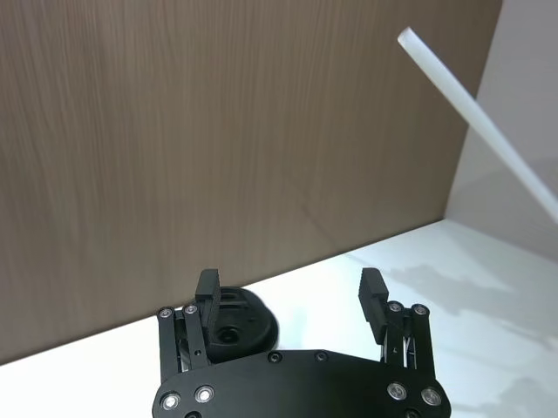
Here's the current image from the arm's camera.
Say the depth of the spot at pixel (180, 272). 44.4 centimetres
The spot at pixel (349, 144) vs the spot at pixel (552, 229): is the first one farther from the camera? Return a boolean. false
How far does the spot at pixel (23, 101) lie from the point of view of this shot? 28.7 centimetres
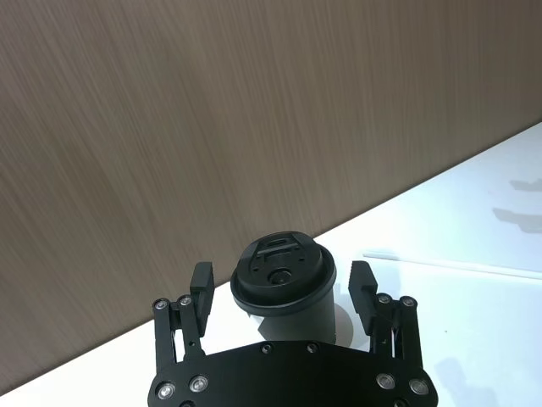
Say the depth of the spot at pixel (334, 119). 45.5 centimetres
The spot at pixel (439, 322) vs the spot at pixel (294, 348): is the first one farther from the camera? Return a boolean. true
How far does the spot at pixel (448, 147) lie from the point of view of this shot? 56.8 centimetres
